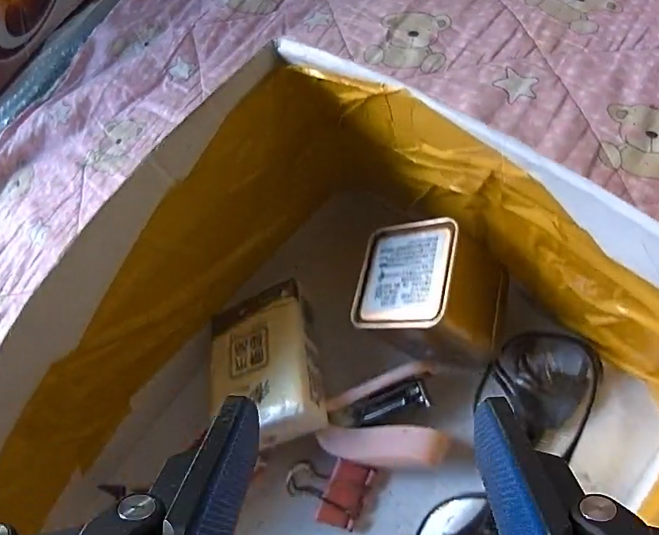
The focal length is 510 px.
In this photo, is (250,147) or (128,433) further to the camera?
(128,433)

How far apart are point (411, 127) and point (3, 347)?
0.605ft

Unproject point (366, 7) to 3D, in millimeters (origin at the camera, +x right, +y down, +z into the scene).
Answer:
(27, -204, 368)

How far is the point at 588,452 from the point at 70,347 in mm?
239

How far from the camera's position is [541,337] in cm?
22.1

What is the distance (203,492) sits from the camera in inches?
3.32

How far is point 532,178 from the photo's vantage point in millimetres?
147

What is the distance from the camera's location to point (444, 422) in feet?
0.731

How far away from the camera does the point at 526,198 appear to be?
6.36 inches

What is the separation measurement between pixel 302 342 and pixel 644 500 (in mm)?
167

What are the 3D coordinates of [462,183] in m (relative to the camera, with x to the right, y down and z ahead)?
(0.049, -0.031, 0.185)

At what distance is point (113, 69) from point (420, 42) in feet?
0.947

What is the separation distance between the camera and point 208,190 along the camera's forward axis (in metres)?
0.222

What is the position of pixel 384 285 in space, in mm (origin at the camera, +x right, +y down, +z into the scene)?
(23, 7, 212)

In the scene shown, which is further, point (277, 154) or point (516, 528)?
point (277, 154)

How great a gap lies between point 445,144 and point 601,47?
0.694ft

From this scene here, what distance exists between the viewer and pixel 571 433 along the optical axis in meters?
0.206

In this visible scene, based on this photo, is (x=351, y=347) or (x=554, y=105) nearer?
(x=351, y=347)

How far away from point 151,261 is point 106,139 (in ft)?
0.796

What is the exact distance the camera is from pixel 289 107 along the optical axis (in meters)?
0.220

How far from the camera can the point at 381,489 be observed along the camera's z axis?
0.737ft

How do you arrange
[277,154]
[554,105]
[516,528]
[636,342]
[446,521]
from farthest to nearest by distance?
1. [554,105]
2. [277,154]
3. [446,521]
4. [636,342]
5. [516,528]

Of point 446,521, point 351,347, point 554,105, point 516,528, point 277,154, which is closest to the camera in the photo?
point 516,528
